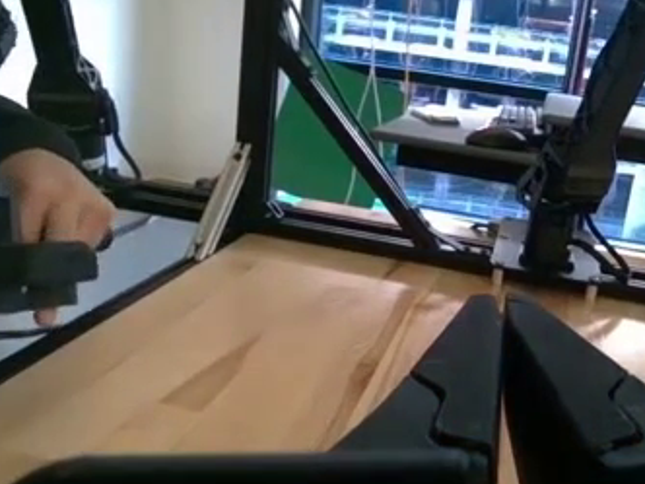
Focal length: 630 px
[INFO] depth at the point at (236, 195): 761 millimetres
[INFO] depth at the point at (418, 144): 1224 millimetres
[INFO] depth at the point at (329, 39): 3684 millimetres
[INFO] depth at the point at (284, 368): 503 millimetres
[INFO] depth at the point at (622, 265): 699 millimetres
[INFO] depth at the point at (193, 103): 3571 millimetres
